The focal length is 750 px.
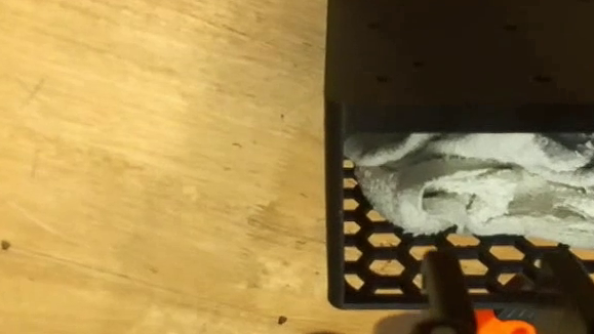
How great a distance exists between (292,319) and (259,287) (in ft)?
0.096

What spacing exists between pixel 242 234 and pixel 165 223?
0.040 meters

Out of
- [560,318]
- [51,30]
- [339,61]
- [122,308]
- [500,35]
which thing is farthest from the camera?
[122,308]

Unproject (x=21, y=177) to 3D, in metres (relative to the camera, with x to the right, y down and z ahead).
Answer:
(-0.138, 0.006, 0.395)

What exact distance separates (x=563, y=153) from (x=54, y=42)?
23.7cm

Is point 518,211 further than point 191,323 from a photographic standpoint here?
No

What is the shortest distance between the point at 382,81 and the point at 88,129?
0.662 ft

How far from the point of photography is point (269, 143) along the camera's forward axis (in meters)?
0.378

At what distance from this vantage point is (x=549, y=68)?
23.0cm

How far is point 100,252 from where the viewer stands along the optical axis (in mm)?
415

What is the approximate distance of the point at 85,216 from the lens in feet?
1.327

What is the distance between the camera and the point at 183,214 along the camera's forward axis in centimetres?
40.1

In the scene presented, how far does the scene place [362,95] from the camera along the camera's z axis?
0.700ft

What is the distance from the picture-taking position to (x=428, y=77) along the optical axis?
8.80 inches

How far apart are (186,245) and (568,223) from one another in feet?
0.743

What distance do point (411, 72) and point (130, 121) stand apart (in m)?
0.187

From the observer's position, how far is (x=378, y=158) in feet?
0.823

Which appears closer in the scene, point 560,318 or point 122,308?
point 560,318

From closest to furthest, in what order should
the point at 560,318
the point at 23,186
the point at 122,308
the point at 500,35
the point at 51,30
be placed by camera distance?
1. the point at 560,318
2. the point at 500,35
3. the point at 51,30
4. the point at 23,186
5. the point at 122,308

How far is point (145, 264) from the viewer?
1.369 ft

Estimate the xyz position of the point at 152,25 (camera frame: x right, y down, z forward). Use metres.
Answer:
(-0.065, -0.064, 0.353)

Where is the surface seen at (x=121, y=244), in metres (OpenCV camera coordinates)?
(-0.093, 0.042, 0.412)
